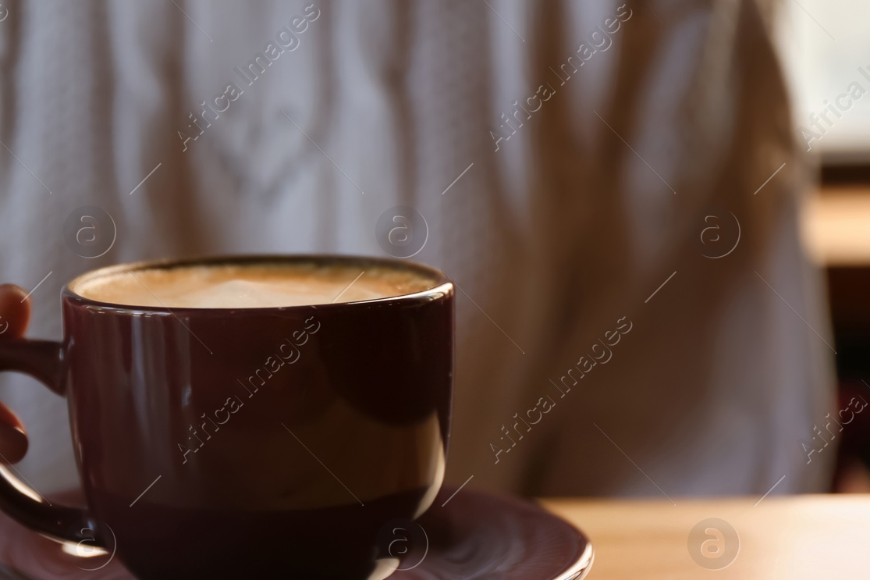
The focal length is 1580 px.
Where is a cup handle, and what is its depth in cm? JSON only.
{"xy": [5, 474], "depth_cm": 40.8}
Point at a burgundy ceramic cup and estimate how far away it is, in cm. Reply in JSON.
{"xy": [245, 435], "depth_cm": 35.9}
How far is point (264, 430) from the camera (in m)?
0.358
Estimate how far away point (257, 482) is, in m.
0.362
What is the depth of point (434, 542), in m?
0.435
